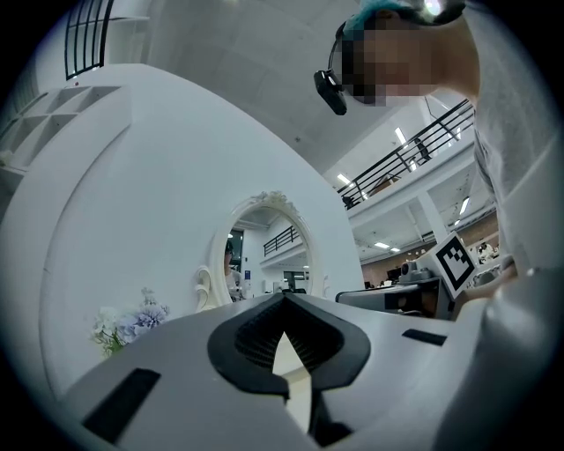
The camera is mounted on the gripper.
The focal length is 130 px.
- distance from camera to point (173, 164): 18.6 inches
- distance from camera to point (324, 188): 48.2 inches
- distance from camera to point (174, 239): 15.0 inches
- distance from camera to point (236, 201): 23.1 inches
